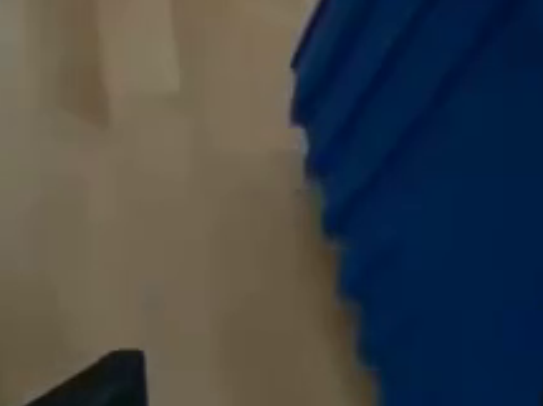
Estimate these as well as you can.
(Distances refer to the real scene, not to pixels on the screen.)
How far is the spot at x=417, y=147 away from the spot at x=458, y=210? Roughly is fine. Answer in a sentence.
The segment joining the spot at x=417, y=147 and the spot at x=458, y=210 has a length of 36 millimeters.

How far is the spot at x=536, y=155 away from the spot at x=173, y=382? Roughly is fine. Answer in a sentence.
The segment joining the spot at x=536, y=155 and the spot at x=173, y=382 has a length of 227 millimeters.

How far is the spot at x=263, y=139 away from the spot at x=529, y=296? Roughly is fine. Answer in a sentence.
The segment joining the spot at x=263, y=139 and the spot at x=529, y=296 has a length of 252 millimeters.

Work out whether the spot at x=1, y=76 or the spot at x=417, y=147 is the more distant one. Answer in a sentence.
Of the spot at x=1, y=76 and the spot at x=417, y=147, the one sitting further away is the spot at x=1, y=76.

Please report the distance between the lens and the spot at x=536, y=155. Roughly is fine. Answer in a sentence.
The spot at x=536, y=155 sits 238 millimeters from the camera.

What depth does the camera see the spot at x=529, y=296 at? Roughly is fine. Answer in a sentence.
The distance from the camera to the spot at x=529, y=296 is 245 millimeters.

Report the depth value at the spot at x=173, y=382. Roughly is fine. Answer in a sentence.
The depth at the spot at x=173, y=382 is 397 millimeters.

Estimate the distance between the camera and the spot at x=263, y=139. Roughly is fine. Answer in a sentence.
The distance between the lens and the spot at x=263, y=139 is 475 millimeters.

